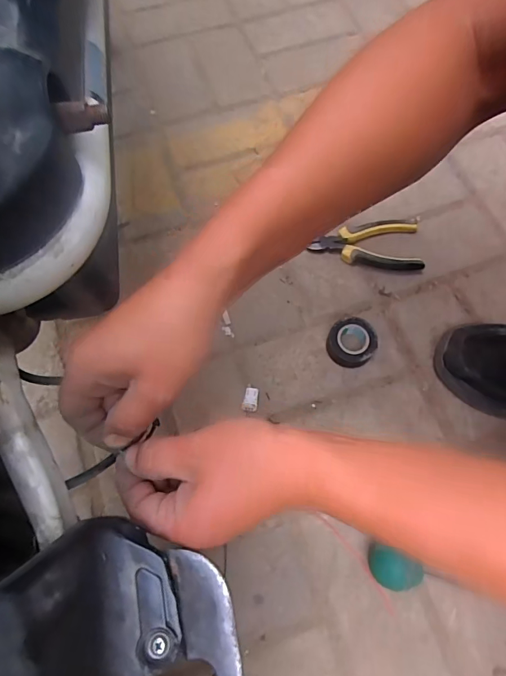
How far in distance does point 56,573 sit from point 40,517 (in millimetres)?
38

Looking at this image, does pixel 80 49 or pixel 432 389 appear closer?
pixel 80 49

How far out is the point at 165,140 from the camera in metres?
0.633

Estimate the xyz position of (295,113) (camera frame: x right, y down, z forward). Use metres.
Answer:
(0.067, -0.353, 0.634)

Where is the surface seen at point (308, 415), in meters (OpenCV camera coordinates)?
(0.066, 0.092, 0.476)

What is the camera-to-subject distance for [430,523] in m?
0.194

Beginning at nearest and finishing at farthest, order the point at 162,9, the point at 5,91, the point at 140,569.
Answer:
the point at 5,91 < the point at 140,569 < the point at 162,9

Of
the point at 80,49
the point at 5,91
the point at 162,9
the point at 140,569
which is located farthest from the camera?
the point at 162,9

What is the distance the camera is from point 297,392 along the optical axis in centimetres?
48.6

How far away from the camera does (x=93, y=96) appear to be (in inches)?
9.93

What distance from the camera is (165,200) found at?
0.591m

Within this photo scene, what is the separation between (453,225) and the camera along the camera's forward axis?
567 millimetres

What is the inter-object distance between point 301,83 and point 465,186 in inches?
12.21

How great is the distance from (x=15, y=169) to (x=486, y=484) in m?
0.265

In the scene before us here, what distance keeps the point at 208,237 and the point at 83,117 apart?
0.086 meters

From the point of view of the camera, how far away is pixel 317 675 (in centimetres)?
38.9

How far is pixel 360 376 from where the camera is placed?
19.42 inches

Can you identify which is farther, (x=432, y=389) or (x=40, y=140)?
(x=432, y=389)

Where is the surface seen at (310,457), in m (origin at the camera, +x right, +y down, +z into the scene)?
(0.031, 0.065, 0.219)

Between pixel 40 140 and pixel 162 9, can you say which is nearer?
pixel 40 140

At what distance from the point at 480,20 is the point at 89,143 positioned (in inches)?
8.77

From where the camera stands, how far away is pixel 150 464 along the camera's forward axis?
23.1cm

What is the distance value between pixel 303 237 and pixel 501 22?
5.85 inches
